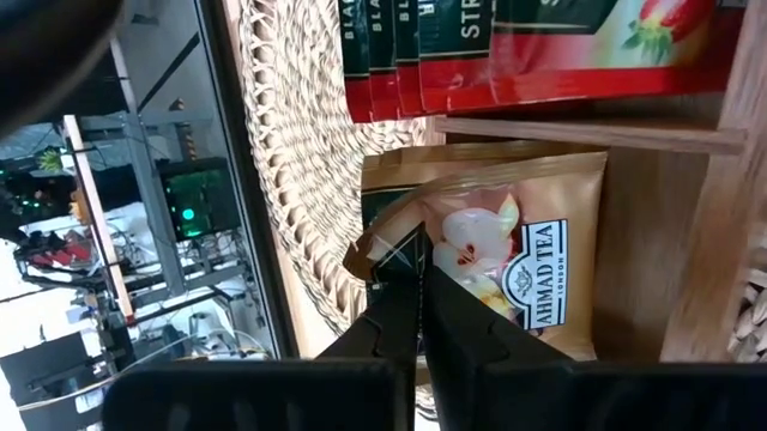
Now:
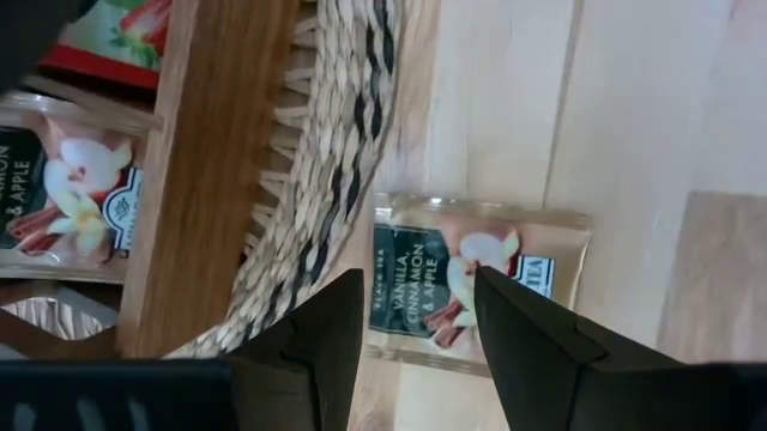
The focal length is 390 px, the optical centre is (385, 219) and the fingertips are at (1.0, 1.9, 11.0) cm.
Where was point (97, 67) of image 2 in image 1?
[603, 86]
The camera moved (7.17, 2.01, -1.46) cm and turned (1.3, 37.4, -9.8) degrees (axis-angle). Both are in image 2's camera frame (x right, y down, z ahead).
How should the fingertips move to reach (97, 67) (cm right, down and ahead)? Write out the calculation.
In image 1: (603, 86)
Lens distortion: small
With the camera's turn undone = (603, 86) rotated by (-1.3, -37.4, 9.8) degrees = (345, 126)
Parallax in x = 345 − 97 = 248 px
Pixels from centre = 345 − 385 = -40 px
Depth = (focal length × move right − pixels from centre × move ahead) ÷ parallax = (390 × 7.17 − (-40) × (-1.46)) ÷ 248 = (2796.3 − 58.4) ÷ 248 = 2737.9 ÷ 248 = 11.0 cm
Right of the camera = (x − centre x) × depth ÷ focal length = (97 − 385) × 11.0 ÷ 390 = -8.1 cm
Down from the camera = (y − centre y) × depth ÷ focal length = (67 − 219) × 11.0 ÷ 390 = -4.3 cm
From the fingertips = (right, down, depth) − fingertips = (-8.1, -4.3, 11.0) − (1.0, 1.9, 11.0) = (-9.1, -6.2, 0.0) cm
Between the fingers? no
